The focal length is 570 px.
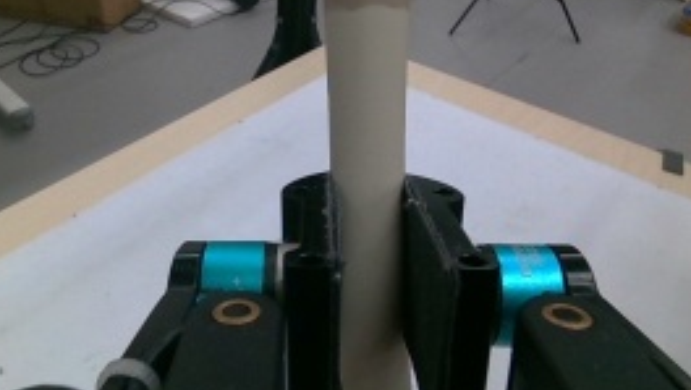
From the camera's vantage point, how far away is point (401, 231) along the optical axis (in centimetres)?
9.4

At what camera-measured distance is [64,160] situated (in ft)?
4.956

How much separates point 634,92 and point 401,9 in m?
2.429

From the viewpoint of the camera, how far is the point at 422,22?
2.592m

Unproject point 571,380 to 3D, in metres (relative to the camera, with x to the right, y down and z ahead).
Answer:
(0.023, 0.019, 0.060)

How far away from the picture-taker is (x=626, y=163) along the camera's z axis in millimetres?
634

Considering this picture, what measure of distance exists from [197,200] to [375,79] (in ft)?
1.409

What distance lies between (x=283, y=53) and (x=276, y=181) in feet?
3.573

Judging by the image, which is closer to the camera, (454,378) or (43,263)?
(454,378)

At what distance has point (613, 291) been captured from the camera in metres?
0.459

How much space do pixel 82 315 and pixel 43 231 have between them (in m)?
0.104

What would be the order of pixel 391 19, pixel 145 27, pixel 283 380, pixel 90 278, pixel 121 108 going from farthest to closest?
pixel 145 27, pixel 121 108, pixel 90 278, pixel 391 19, pixel 283 380

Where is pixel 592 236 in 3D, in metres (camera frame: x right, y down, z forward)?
(0.216, 0.037, 0.511)

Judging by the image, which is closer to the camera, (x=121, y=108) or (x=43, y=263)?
(x=43, y=263)

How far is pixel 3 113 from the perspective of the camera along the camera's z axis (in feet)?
5.173

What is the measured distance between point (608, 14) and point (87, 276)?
3035mm

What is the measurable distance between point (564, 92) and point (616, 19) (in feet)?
3.146

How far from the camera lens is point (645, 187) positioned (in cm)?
58.2

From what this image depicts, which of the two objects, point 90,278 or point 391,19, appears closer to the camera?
point 391,19

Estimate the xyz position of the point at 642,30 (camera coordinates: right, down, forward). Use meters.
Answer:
(1.404, -0.783, 2.770)

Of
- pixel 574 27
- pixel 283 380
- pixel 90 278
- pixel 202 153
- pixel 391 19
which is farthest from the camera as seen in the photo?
pixel 574 27

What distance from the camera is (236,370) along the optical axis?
60mm

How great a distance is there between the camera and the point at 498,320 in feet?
0.253
